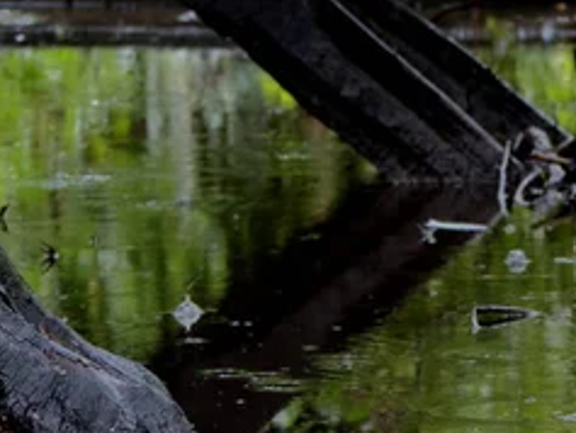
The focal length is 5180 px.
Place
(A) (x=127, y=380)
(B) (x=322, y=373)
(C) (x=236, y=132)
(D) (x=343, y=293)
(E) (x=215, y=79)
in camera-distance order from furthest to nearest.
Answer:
(E) (x=215, y=79), (C) (x=236, y=132), (D) (x=343, y=293), (B) (x=322, y=373), (A) (x=127, y=380)

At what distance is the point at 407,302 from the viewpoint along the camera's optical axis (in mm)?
17925

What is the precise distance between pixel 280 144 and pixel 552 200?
5549 mm

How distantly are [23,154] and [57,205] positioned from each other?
12.5ft

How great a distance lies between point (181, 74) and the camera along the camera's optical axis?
35631 millimetres

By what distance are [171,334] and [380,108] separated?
20.9 feet

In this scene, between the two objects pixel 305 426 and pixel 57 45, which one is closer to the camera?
pixel 305 426

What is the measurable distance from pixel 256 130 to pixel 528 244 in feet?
30.4

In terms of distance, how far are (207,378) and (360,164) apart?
34.7 ft

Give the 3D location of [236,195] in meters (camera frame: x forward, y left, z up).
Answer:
(23.78, 0.23, 0.09)

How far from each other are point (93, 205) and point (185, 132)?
6.13 meters

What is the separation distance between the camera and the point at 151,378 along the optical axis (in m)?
12.3

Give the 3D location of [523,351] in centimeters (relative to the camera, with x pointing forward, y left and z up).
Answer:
(1608, -73, -42)

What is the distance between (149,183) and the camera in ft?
80.3

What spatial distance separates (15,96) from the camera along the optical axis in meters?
32.0

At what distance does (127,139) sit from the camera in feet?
91.9

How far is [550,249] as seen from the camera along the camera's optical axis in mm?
20089

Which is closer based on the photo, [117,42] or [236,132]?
[236,132]

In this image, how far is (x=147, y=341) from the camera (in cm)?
1641

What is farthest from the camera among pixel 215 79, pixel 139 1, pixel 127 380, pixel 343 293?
pixel 139 1

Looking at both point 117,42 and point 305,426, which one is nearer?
point 305,426

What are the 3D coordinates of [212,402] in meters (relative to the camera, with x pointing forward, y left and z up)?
(14.66, 0.21, -0.53)

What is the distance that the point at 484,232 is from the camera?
20941 millimetres
